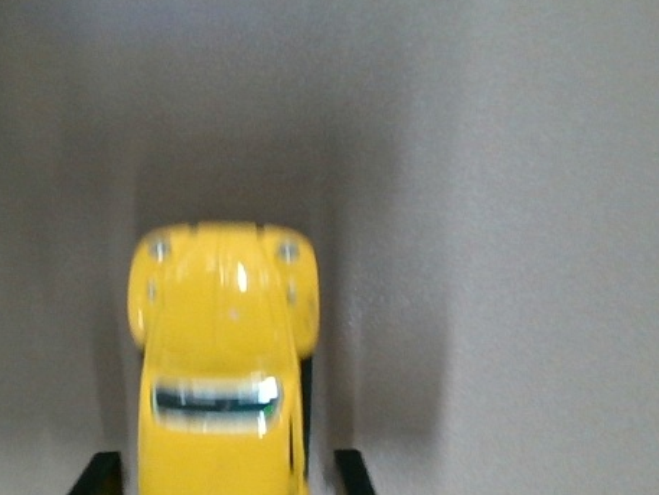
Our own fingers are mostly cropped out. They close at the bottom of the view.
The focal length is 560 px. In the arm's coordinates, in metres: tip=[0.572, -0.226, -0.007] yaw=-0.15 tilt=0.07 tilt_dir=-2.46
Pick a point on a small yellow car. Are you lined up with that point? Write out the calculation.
Small yellow car: pixel (222, 295)
Where the gripper would land: (229, 472)
Error right in the picture ≈ 0.003 m
Error up in the picture ≈ 0.060 m
Picture right, in the arm's axes = (cos(yaw), sin(yaw)) = (cos(-0.15), sin(-0.15)) = (0.989, -0.149)
Picture up, in the arm's axes = (-sin(yaw), cos(yaw)) = (0.149, 0.989)
Move = error right × picture right + error up × picture up = 0.003 × (0.989, -0.149) + 0.060 × (0.149, 0.989) = (0.012, 0.059) m
Target = tip + move = (0.572, -0.226) + (0.012, 0.059) = (0.584, -0.167) m
Length of the move = √(0.012² + 0.059²) = 0.060 m
Lined up (within 0.02 m)? 0.060 ≥ 0.02, so no
